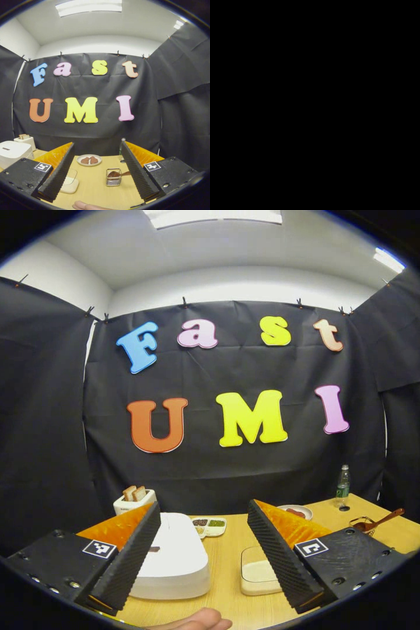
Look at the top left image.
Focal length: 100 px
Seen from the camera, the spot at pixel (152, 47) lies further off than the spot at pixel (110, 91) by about 37.8 centimeters.
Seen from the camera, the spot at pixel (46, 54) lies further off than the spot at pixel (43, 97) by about 39.7 centimeters.
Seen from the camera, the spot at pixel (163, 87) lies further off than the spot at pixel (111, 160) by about 26.7 centimeters.
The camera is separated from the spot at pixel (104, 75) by 108.6 centimeters.
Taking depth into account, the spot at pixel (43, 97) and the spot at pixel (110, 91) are 77.3 centimeters apart.
